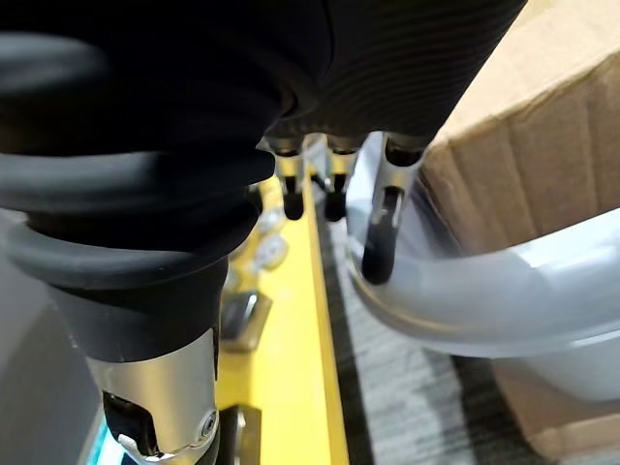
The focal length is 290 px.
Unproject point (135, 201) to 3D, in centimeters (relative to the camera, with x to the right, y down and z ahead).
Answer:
(-2.7, -0.7, 4.5)

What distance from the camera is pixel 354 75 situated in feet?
0.209

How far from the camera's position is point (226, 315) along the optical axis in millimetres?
580

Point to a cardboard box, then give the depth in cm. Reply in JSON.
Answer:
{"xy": [542, 165], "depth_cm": 16.9}

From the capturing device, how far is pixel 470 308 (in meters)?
0.110

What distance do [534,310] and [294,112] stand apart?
0.106 meters

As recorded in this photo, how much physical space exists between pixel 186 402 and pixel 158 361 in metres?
0.015

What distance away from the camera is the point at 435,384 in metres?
0.527

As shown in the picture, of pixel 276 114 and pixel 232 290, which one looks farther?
pixel 232 290

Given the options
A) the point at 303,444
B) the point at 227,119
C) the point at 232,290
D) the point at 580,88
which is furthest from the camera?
the point at 232,290

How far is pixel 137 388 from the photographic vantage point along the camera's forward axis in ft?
0.205

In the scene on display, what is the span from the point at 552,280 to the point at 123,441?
13.9 cm

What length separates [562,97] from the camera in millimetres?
141

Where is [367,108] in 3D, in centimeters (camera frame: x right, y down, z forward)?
(1.5, -3.4, 7.4)

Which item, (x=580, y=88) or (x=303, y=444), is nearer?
(x=580, y=88)

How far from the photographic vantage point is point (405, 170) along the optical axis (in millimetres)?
109

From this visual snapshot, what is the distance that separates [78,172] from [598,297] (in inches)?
5.62

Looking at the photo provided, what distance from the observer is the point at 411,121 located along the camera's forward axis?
0.080 meters
